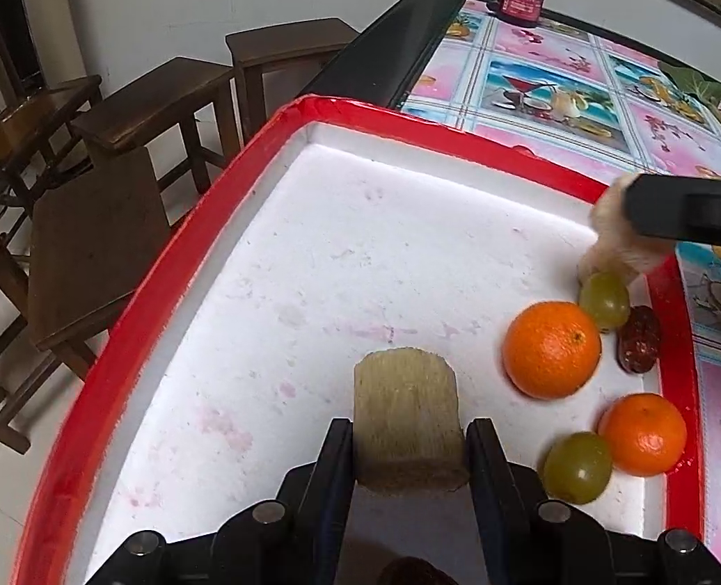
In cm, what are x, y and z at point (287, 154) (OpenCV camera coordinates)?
(-3.9, -7.1, 21.1)

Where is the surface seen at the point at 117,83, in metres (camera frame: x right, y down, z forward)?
(-1.078, -0.911, 1.489)

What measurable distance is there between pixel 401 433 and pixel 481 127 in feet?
0.783

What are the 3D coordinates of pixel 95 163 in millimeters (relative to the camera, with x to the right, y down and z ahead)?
(-688, -336, 918)

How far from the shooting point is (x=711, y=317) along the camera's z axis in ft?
0.605

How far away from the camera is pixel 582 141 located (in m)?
0.274

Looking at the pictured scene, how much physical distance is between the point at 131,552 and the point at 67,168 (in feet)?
5.276

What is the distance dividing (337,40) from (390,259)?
3.718ft

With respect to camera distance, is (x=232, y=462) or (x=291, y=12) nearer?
(x=232, y=462)

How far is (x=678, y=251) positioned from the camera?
21.5 cm

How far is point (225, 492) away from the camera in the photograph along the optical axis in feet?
0.410

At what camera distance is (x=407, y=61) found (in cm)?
33.9

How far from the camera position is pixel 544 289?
0.598ft

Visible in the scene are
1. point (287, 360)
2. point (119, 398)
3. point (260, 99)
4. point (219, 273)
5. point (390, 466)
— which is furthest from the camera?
point (260, 99)

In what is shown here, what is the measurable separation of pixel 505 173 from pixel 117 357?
0.193m

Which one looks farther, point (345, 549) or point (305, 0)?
point (305, 0)

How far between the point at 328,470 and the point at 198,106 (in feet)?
3.395

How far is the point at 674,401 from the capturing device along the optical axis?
0.446ft

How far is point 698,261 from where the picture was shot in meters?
0.211

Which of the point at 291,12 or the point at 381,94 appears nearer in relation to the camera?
the point at 381,94

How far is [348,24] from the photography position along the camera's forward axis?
1.192 meters

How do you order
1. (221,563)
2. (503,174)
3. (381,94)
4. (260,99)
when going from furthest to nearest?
(260,99) → (381,94) → (503,174) → (221,563)

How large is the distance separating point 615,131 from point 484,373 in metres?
0.274
